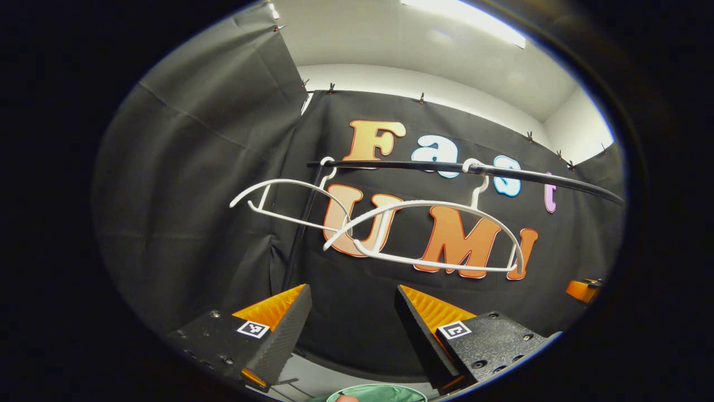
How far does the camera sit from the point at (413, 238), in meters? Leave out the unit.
0.680
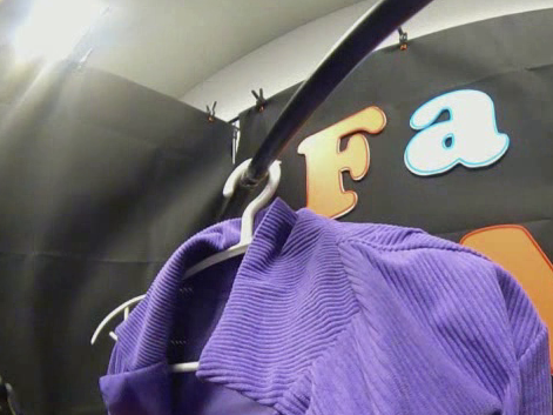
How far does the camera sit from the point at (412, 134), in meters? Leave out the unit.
0.821
